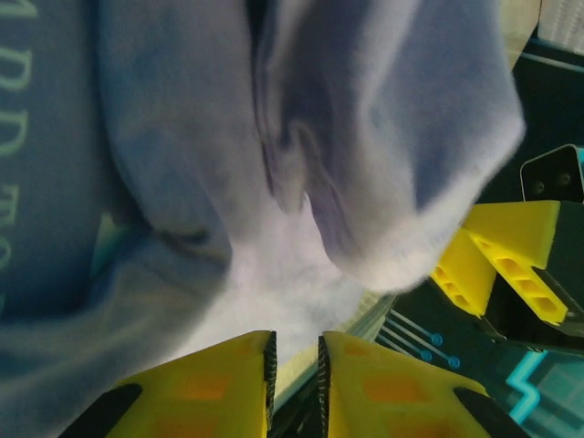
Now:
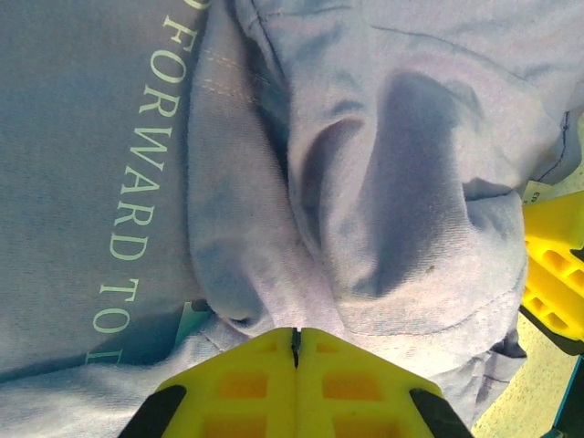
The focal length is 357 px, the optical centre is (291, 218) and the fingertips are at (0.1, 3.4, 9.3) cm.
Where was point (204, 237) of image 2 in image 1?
[136, 116]
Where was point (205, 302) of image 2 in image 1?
[139, 214]
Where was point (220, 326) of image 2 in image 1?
[161, 246]
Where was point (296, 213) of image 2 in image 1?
[260, 86]
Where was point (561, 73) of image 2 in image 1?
out of view
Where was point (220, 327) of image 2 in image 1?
[162, 248]
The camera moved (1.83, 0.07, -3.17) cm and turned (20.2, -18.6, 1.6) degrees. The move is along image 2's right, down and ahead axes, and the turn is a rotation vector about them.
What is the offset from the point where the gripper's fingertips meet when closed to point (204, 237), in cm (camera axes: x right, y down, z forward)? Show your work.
Match in image 1: (136, 116)
Lens distortion: small
With the camera's turn undone = (136, 116) rotated by (-20.2, 18.6, -1.6) degrees = (264, 251)
Parallax in x = 264 - 204 = 60 px
Pixels from centre = 264 - 291 = -27 px
Depth = (focal length * move right - pixels from centre * move ahead) / parallax = (357 * 1.83 - (-27) * (-3.17)) / 60 = (653.31 - 85.59) / 60 = 567.72 / 60 = 9.5 cm
Right of the camera = (x - centre x) * depth / focal length = (204 - 291) * 9.5 / 357 = -2.3 cm
Down from the camera = (y - centre y) * depth / focal length = (237 - 218) * 9.5 / 357 = 0.5 cm
From the fingertips = (right, down, depth) - fingertips = (-2.3, 0.5, 9.5) - (0.1, 3.4, 9.3) = (-2.4, -2.9, 0.2) cm
If I closed now, would that point be between the fingertips? no
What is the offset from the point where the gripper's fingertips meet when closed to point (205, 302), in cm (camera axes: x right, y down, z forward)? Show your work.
Match in image 1: (139, 214)
Lens distortion: small
With the camera's turn undone = (139, 214) rotated by (-20.2, 18.6, -1.6) degrees = (261, 344)
Parallax in x = 261 - 205 = 56 px
Pixels from centre = 261 - 291 = -30 px
Depth = (focal length * move right - pixels from centre * move ahead) / parallax = (357 * 1.83 - (-30) * (-3.17)) / 56 = (653.31 - 95.1) / 56 = 558.21 / 56 = 10.0 cm
Right of the camera = (x - centre x) * depth / focal length = (205 - 291) * 10.0 / 357 = -2.4 cm
Down from the camera = (y - centre y) * depth / focal length = (302 - 218) * 10.0 / 357 = 2.4 cm
From the fingertips = (right, down, depth) - fingertips = (-2.4, 2.4, 10.0) - (0.1, 3.4, 9.3) = (-2.5, -1.0, 0.7) cm
If I closed now, would that point be between the fingertips? maybe
